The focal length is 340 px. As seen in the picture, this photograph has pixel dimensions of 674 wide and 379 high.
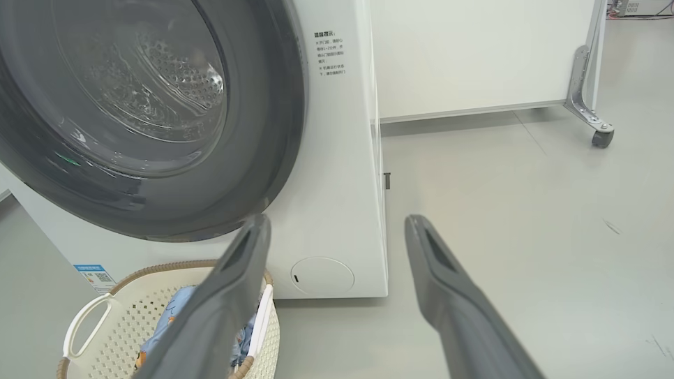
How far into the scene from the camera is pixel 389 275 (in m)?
0.66

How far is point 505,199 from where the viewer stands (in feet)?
2.60

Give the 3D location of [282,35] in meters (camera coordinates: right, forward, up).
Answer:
(-0.049, 0.310, 0.139)

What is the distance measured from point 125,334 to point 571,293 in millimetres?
733

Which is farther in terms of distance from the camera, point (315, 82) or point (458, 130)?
point (458, 130)

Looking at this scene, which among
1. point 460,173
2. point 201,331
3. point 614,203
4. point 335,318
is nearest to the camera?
point 201,331

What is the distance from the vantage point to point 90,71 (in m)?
0.43

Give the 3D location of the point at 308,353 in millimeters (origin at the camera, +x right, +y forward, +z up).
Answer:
(-45, 550, -263)

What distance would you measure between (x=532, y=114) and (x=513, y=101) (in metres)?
0.14

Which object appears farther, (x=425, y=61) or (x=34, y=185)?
(x=425, y=61)

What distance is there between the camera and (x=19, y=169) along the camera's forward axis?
1.437ft

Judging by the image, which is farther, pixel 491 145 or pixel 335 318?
pixel 491 145

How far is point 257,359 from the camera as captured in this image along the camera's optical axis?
0.42 meters

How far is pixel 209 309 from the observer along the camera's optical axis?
7.1 centimetres

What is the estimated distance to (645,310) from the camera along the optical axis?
0.53 metres

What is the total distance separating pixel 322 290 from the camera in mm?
584

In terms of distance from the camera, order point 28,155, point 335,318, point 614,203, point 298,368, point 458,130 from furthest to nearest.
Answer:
point 458,130 > point 614,203 > point 335,318 > point 298,368 > point 28,155

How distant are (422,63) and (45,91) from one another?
33.29 inches

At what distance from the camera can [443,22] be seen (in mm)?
894

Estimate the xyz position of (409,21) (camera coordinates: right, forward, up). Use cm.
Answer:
(18.8, 89.7, 43.4)

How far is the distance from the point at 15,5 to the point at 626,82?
63.83 inches

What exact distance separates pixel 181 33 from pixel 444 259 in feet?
1.34

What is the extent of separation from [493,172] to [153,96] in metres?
0.77
